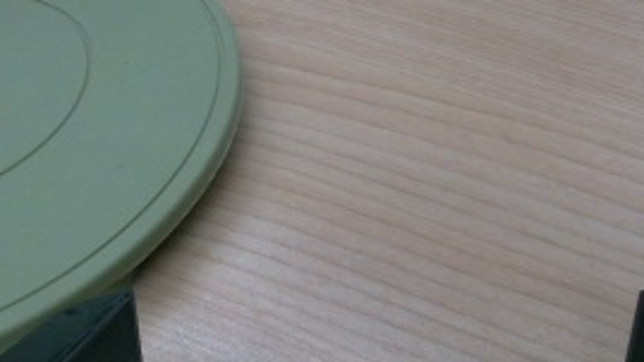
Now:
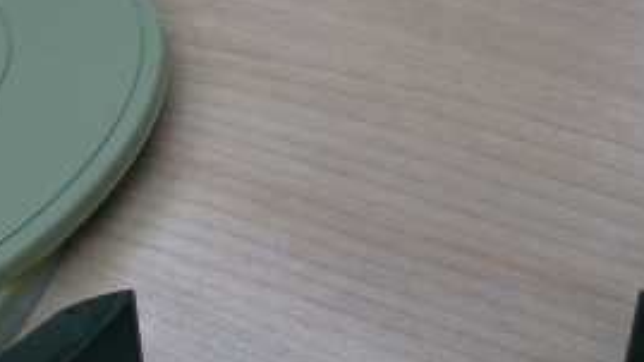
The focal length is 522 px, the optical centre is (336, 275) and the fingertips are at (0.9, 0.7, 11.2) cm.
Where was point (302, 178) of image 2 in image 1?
[376, 199]
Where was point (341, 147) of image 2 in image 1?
[413, 169]
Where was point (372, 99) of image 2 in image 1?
[443, 121]
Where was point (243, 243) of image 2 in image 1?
[320, 264]
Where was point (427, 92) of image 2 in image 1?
[498, 116]
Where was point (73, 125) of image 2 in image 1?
[155, 141]
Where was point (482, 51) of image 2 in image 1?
[551, 76]
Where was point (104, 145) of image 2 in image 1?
[186, 161]
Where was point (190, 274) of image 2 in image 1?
[267, 293]
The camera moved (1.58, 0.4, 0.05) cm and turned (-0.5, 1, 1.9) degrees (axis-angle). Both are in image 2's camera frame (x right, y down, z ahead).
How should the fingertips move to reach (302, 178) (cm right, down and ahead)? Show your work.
In image 1: (376, 199)
Lens distortion: small
With the camera's turn undone = (376, 199) rotated by (0.5, -1, -1.9) degrees = (364, 193)
Parallax in x = 364 - 302 = 62 px
Pixels from centre = 364 - 336 = 28 px
Depth = (focal length · move right - pixels from centre · move ahead) / parallax = (522 · 1.58 - 28 · 0.05) / 62 = (824.76 - 1.4) / 62 = 823.36 / 62 = 13.3 cm
Right of the camera = (x - centre x) · depth / focal length = (302 - 336) · 13.3 / 522 = -0.9 cm
Down from the camera = (y - centre y) · depth / focal length = (178 - 275) · 13.3 / 522 = -2.5 cm
Offset = (right, down, depth) - fingertips = (-0.9, -2.5, 13.3) - (0.9, 0.7, 11.2) = (-1.8, -3.2, 2.1) cm
Between the fingers? no
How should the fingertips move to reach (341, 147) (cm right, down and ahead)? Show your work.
In image 1: (413, 169)
Lens distortion: small
With the camera's turn undone = (413, 169) rotated by (0.5, -1, -1.9) degrees = (400, 162)
Parallax in x = 400 - 341 = 59 px
Pixels from centre = 400 - 336 = 64 px
Depth = (focal length · move right - pixels from centre · move ahead) / parallax = (522 · 1.58 - 64 · 0.05) / 59 = (824.76 - 3.2) / 59 = 821.56 / 59 = 13.9 cm
Right of the camera = (x - centre x) · depth / focal length = (341 - 336) · 13.9 / 522 = 0.1 cm
Down from the camera = (y - centre y) · depth / focal length = (147 - 275) · 13.9 / 522 = -3.4 cm
Offset = (right, down, depth) - fingertips = (0.1, -3.4, 13.9) - (0.9, 0.7, 11.2) = (-0.8, -4.1, 2.7) cm
Between the fingers? no
